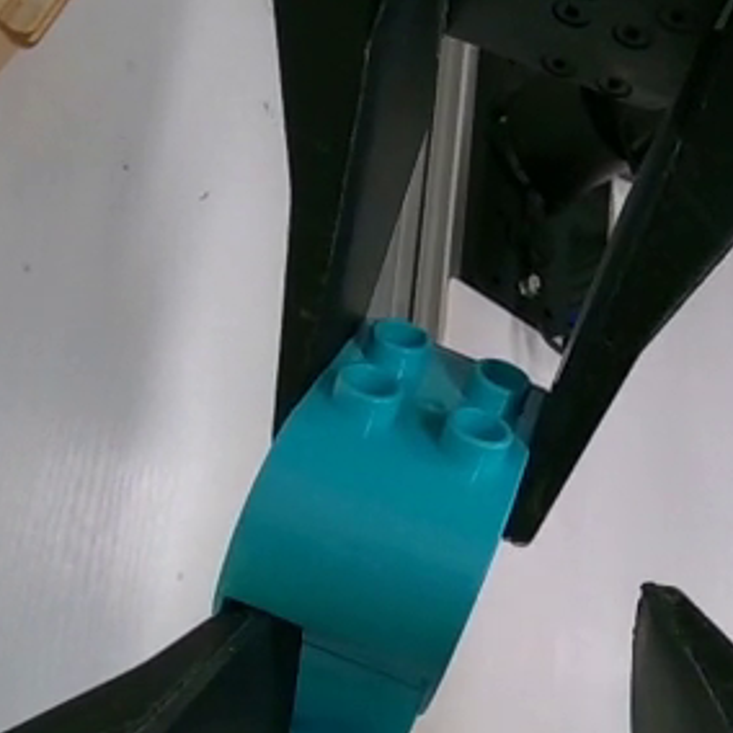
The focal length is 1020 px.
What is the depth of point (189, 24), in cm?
40.8
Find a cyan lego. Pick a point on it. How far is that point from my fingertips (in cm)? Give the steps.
Where the fingertips would meet: pixel (436, 616), depth ≈ 14.9 cm
Cyan lego: pixel (365, 543), depth ≈ 13.2 cm
Ahead = object depth − fingertip depth = 13.2 − 14.9 = -1.7 cm
Right of the fingertips ≈ -0.9 cm
Down from the fingertips ≈ -1.1 cm
Total distance = √(ahead² + right² + down²) = √((-1.7)² + (-0.9)² + (-1.1)²) = 2.2 cm
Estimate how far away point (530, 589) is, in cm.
48.3
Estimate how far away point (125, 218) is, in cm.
36.9
